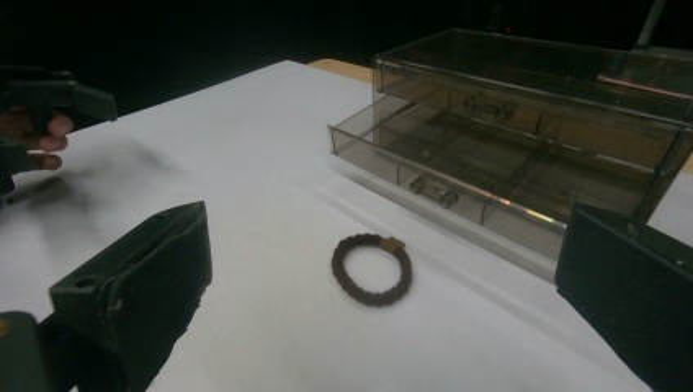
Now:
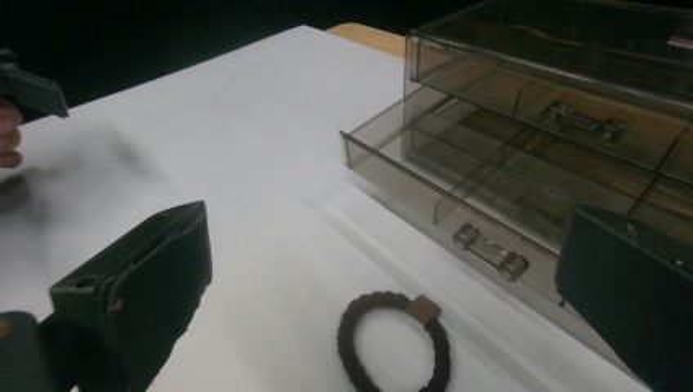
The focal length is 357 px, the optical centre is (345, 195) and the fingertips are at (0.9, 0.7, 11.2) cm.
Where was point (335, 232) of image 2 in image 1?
[325, 203]
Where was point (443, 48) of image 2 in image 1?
[400, 66]
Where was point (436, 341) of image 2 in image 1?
[401, 261]
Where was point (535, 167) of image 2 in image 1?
[466, 146]
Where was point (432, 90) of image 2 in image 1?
[394, 97]
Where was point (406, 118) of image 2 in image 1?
[375, 119]
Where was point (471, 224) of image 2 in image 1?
[422, 177]
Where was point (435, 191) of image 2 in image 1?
[398, 159]
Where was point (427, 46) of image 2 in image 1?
[388, 66]
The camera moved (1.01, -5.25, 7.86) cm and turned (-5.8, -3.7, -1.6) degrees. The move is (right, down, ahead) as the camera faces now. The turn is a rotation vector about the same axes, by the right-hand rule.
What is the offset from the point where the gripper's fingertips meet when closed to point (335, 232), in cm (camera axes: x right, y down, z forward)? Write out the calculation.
In image 1: (325, 203)
Lens distortion: small
With the camera's turn undone = (325, 203) rotated by (5.8, 3.7, 1.6) degrees = (348, 167)
Disparity in y = 167 - 232 = -65 px
Pixels from centre = 167 - 195 = -28 px
Depth = (focal length * move down - pixels from centre * move ahead) / disparity = (357 * (-5.25) - (-28) * 7.86) / (-65) = (-1874.25 - (-220.08)) / (-65) = -1654.17 / (-65) = 25.4 cm
Right of the camera = (x - centre x) * depth / focal length = (335 - 345) * 25.4 / 357 = -0.7 cm
Down from the camera = (y - centre y) * depth / focal length = (232 - 195) * 25.4 / 357 = 2.6 cm
Offset = (right, down, depth) - fingertips = (-0.7, 2.6, 25.4) - (0.9, 0.7, 11.2) = (-1.6, 1.9, 14.2) cm
Between the fingers? no
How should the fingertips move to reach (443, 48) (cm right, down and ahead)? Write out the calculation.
In image 1: (400, 66)
Lens distortion: small
With the camera's turn undone = (400, 66) rotated by (5.8, 3.7, 1.6) degrees = (431, 23)
Disparity in y = 23 - 48 = -25 px
Pixels from centre = 23 - 195 = -172 px
Depth = (focal length * move down - pixels from centre * move ahead) / disparity = (357 * (-5.25) - (-172) * 7.86) / (-25) = (-1874.25 - (-1351.92)) / (-25) = -522.33 / (-25) = 20.9 cm
Right of the camera = (x - centre x) * depth / focal length = (443 - 345) * 20.9 / 357 = 5.7 cm
Down from the camera = (y - centre y) * depth / focal length = (48 - 195) * 20.9 / 357 = -8.6 cm
Offset = (right, down, depth) - fingertips = (5.7, -8.6, 20.9) - (0.9, 0.7, 11.2) = (4.8, -9.3, 9.7) cm
Between the fingers? no
